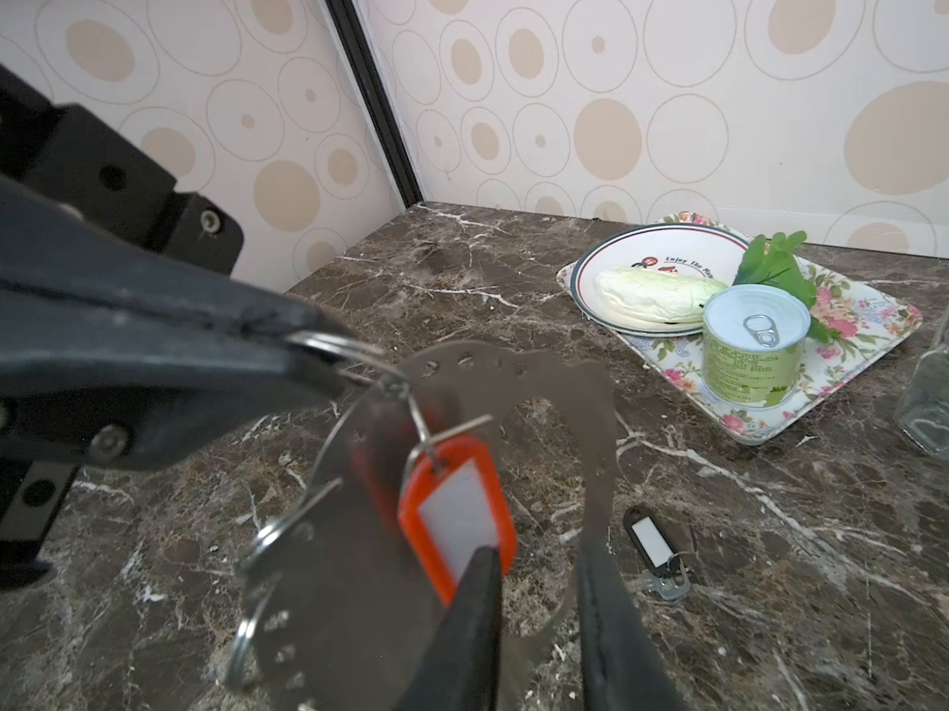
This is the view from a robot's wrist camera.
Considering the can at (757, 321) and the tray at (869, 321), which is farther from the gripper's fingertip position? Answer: tray
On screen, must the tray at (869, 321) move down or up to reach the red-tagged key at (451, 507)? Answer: down
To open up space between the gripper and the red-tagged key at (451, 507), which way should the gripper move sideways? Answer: right
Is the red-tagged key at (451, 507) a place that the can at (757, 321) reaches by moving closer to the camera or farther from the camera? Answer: closer
